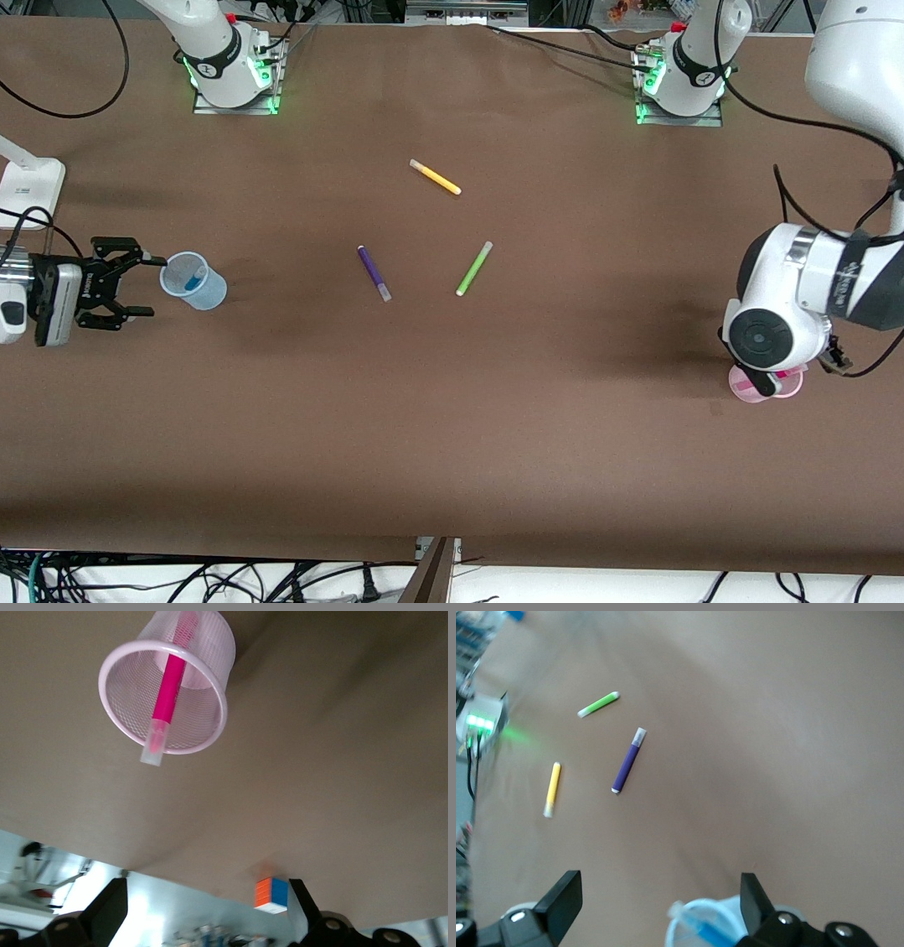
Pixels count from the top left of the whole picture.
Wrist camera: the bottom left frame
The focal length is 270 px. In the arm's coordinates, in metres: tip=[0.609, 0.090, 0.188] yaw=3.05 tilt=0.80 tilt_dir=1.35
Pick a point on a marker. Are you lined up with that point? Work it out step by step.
Marker: pixel (171, 687)
Going straight down, the gripper lands at: (238, 703)
Error right in the picture ≈ -0.037 m
Error up in the picture ≈ 0.069 m
Picture right, in the arm's axes = (cos(yaw), sin(yaw)) = (cos(3.05), sin(3.05)) = (-0.996, 0.091)
Picture up, in the arm's axes = (-sin(yaw), cos(yaw)) = (-0.091, -0.996)
Move = error right × picture right + error up × picture up = -0.037 × (-0.996, 0.091) + 0.069 × (-0.091, -0.996) = (0.031, -0.072) m
Goal = tip + move = (0.609, 0.090) + (0.031, -0.072) = (0.640, 0.018) m
Length of the move = √(0.031² + (-0.072)²) = 0.078 m
Lined up (within 0.02 m)? 0.078 ≥ 0.02, so no
